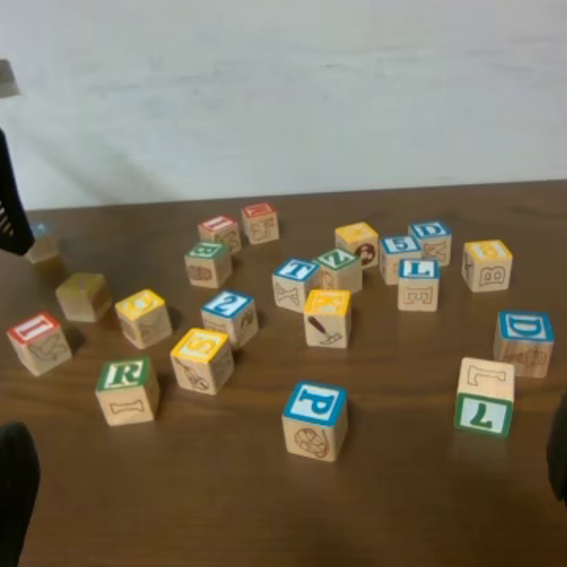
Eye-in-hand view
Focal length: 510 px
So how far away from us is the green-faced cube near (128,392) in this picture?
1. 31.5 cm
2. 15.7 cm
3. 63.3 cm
1
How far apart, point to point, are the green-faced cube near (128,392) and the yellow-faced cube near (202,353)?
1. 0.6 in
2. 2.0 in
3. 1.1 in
2
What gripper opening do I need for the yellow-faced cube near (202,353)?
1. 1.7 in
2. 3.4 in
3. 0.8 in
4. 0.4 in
1
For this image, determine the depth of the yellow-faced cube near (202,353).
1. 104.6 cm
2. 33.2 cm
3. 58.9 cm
2
